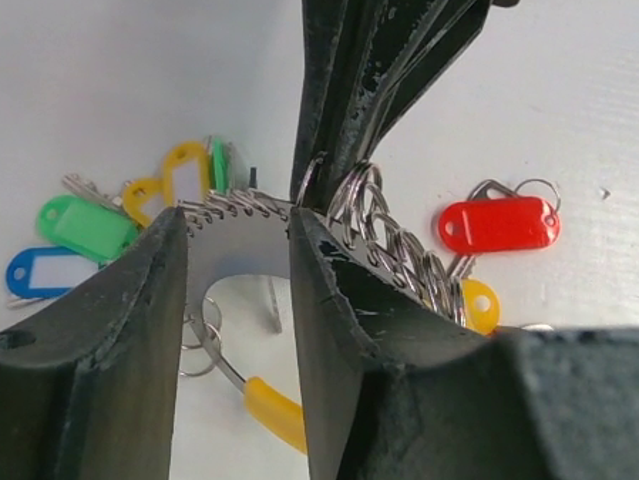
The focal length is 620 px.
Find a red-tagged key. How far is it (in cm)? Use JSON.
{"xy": [510, 224], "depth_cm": 25.0}
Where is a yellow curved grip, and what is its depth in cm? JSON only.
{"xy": [276, 410], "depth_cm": 22.0}
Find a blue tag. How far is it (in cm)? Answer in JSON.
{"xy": [46, 271], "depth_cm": 26.5}
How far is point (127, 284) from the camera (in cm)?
9.6
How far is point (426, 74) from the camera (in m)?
0.18
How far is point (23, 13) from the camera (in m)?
0.33
